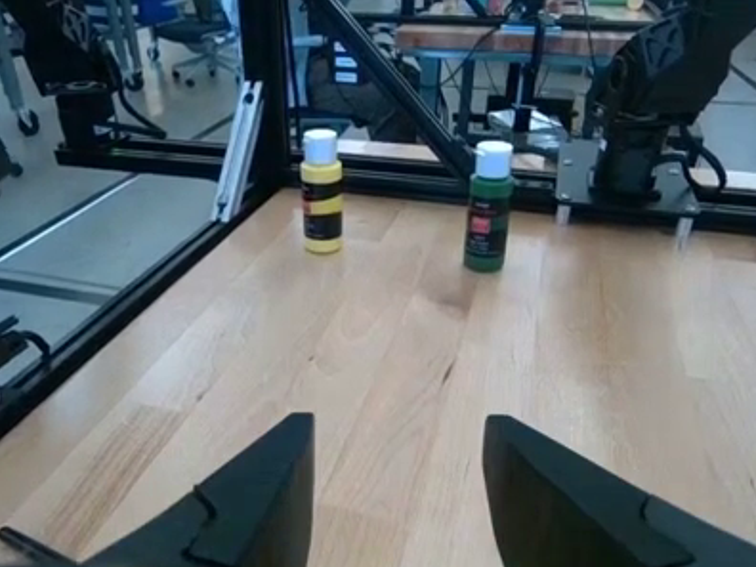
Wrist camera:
Q: Looking at the image, are the gripper's fingertips to the left or to the right of the green bottle at <493, 151>?
a: right
b: left
A: b
Q: To line up with the yellow bottle at <323, 167>, should the gripper head left or head right?
a: right
b: left
A: b
Q: Does forward motion of 30 cm put the gripper's fingertips on the near side of the point level with the green bottle at <493, 151>?
a: No
b: Yes
A: b
